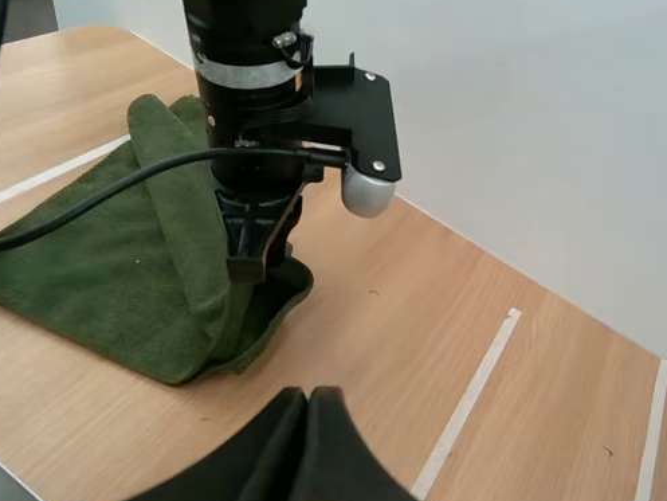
Identify whichever of point (387, 31) and point (297, 267) lies farther from the camera. -> Point (387, 31) sits farther back.
Identify whichever of point (177, 361) and point (536, 85) lies farther from the camera. -> Point (536, 85) sits farther back.
Identify whichever of point (564, 374) and point (520, 490) lies farther from the camera. -> Point (564, 374) sits farther back.
Along the viewing direction, how far away is point (38, 258)? -> It's about 44.6cm away.
Based on this photo, what's the distance between point (38, 258) and point (177, 361)? -> It's about 15.5cm.
Using depth, how far is point (387, 31) from point (297, 267)? -> Somewhere around 26.2cm.
